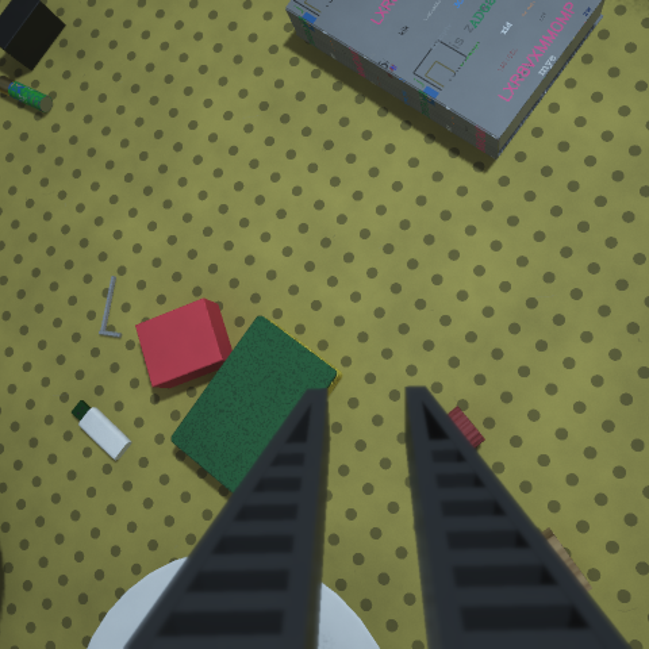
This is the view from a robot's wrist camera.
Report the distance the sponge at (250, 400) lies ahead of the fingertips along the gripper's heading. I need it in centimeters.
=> about 24.8 centimeters
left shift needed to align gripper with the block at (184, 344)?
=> yes
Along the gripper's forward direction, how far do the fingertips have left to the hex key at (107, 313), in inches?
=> about 12.8 inches
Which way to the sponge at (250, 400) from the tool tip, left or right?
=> left
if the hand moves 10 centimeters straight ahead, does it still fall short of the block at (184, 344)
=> yes
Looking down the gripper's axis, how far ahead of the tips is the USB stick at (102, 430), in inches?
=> about 10.6 inches
